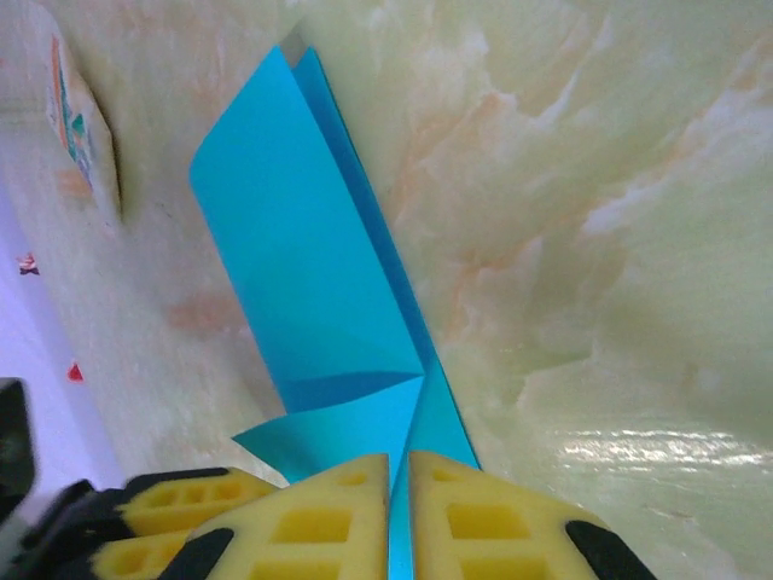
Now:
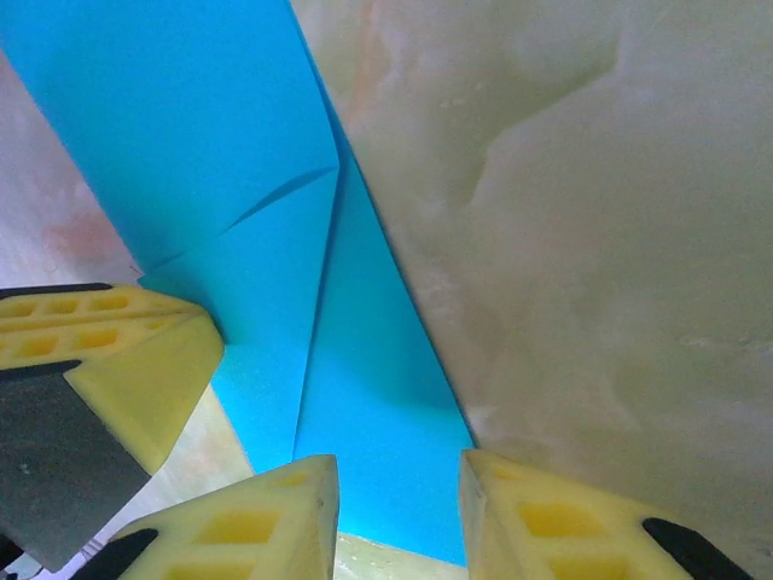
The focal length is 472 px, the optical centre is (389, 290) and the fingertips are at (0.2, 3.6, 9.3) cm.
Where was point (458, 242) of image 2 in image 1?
[508, 424]
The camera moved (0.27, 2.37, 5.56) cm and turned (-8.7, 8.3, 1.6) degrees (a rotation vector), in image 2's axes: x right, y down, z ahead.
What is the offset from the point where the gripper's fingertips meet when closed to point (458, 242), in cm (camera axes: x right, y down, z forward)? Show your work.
In image 1: (508, 424)
Lens distortion: small
Without the rotation = (508, 424) rotated by (8.7, -8.3, -1.6) degrees = (437, 345)
Disparity in y = 345 - 242 = 103 px
Pixels from centre = 345 - 290 = 55 px
Depth = (focal length · move down - pixels from centre · move ahead) / disparity = (472 · 2.37 - 55 · 5.56) / 103 = (1118.64 - 305.8) / 103 = 812.84 / 103 = 7.9 cm
Right of the camera = (x - centre x) · depth / focal length = (458 - 389) · 7.9 / 472 = 1.2 cm
Down from the camera = (y - centre y) · depth / focal length = (242 - 290) · 7.9 / 472 = -0.8 cm
Offset = (right, down, depth) - fingertips = (1.2, -0.8, 7.9) - (0.2, 3.6, 9.3) = (1.0, -4.4, -1.4) cm
Would closing now pinch that exact spot? no
